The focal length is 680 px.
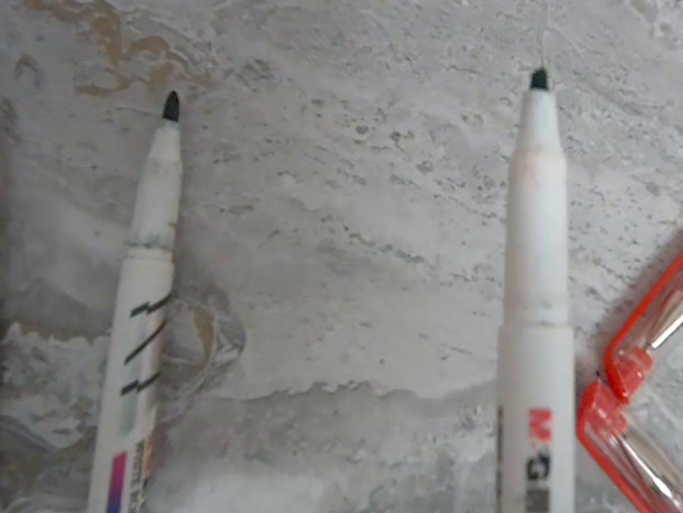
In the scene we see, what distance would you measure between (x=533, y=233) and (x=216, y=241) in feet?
0.315

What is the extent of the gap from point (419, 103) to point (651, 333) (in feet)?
0.264

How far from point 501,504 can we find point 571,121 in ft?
0.372

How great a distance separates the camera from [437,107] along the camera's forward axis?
0.174 metres

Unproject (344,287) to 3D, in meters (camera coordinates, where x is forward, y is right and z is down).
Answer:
(0.170, 0.002, 0.007)

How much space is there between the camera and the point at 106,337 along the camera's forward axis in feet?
0.556

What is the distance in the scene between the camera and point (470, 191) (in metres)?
0.171

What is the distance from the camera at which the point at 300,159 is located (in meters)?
0.173

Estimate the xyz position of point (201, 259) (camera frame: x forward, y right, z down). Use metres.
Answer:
(0.171, -0.029, 0.000)

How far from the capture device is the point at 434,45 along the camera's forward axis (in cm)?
17.6

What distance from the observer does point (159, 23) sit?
0.580ft

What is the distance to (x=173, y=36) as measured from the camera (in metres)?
0.176

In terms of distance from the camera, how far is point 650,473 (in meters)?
0.157

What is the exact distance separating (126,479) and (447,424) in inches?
2.62

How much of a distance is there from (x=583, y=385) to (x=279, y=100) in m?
0.100

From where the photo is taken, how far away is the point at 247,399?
168 mm

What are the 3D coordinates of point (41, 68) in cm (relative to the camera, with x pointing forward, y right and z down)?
(17.6, -6.4, -4.0)

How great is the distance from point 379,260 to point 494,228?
30mm
